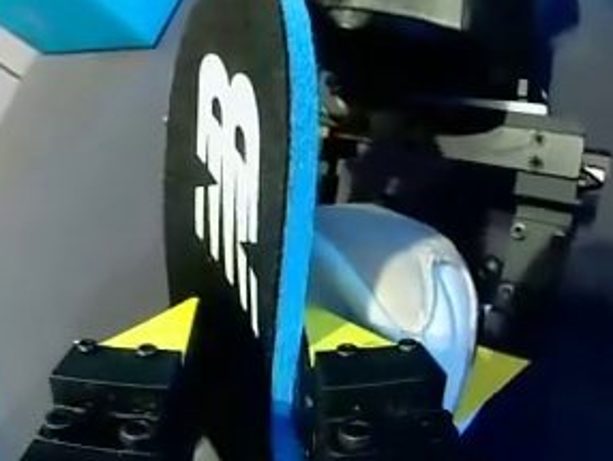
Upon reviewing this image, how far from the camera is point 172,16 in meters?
0.392

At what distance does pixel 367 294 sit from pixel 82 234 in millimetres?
318

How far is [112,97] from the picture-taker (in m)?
0.399

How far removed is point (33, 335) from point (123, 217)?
0.149 metres

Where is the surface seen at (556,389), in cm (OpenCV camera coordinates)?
(10.9, 7.4, 16.9)

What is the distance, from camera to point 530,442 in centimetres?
16.7

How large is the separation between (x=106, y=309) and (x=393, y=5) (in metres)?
0.300

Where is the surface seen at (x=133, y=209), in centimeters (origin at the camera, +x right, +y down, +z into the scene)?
(-13.1, -1.3, 33.0)

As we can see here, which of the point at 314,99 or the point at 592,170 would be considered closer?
the point at 314,99

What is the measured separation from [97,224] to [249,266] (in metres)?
0.300

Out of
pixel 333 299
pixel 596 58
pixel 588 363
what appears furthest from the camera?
pixel 596 58

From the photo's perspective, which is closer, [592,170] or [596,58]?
[592,170]

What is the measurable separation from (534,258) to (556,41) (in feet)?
0.471

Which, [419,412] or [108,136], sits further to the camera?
[108,136]

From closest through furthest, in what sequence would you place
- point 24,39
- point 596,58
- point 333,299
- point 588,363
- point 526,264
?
point 333,299 < point 526,264 < point 588,363 < point 596,58 < point 24,39

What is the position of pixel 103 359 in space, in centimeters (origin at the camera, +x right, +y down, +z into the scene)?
(-4.2, 3.0, 9.0)

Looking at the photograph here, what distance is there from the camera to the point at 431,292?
4.47 inches

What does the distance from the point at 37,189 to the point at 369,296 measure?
0.432 m

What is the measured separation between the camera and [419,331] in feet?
0.358

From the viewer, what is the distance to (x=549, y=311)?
0.592 ft

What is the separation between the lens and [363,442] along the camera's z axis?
0.236 feet

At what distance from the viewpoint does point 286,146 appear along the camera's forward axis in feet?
0.249

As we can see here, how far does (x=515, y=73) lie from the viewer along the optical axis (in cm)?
13.1
